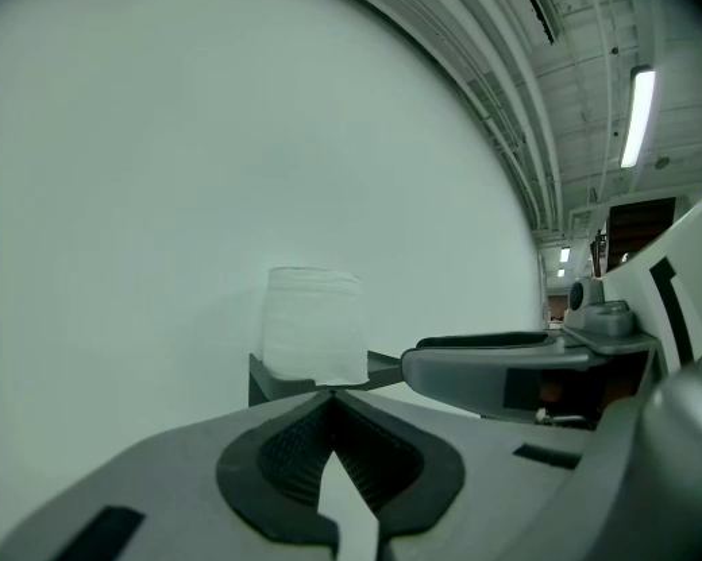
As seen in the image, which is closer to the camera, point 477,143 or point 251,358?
point 251,358

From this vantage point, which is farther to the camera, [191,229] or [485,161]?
[485,161]

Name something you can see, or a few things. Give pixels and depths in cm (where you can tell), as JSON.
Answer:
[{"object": "toilet paper roll", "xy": [315, 328]}, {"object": "holder", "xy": [276, 385], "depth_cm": 13.9}]

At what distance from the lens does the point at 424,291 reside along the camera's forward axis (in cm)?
44.8

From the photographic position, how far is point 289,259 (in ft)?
0.844

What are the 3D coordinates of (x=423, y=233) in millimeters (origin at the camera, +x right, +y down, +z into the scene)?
(172, -111, 474)

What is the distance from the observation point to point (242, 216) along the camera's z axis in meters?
0.223

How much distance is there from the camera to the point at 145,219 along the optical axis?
152mm

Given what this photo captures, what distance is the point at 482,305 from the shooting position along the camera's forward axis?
70.8 cm

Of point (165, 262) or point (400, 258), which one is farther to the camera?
point (400, 258)

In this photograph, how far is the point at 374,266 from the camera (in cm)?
35.5

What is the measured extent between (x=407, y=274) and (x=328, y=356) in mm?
290

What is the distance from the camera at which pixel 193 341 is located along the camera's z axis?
17.4 cm

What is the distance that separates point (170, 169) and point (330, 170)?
9.20 inches

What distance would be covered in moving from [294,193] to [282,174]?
33mm

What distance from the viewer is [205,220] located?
0.196 m

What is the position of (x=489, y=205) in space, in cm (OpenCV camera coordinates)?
(74.0, -40.2, 96.9)

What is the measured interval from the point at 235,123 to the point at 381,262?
12.66 inches
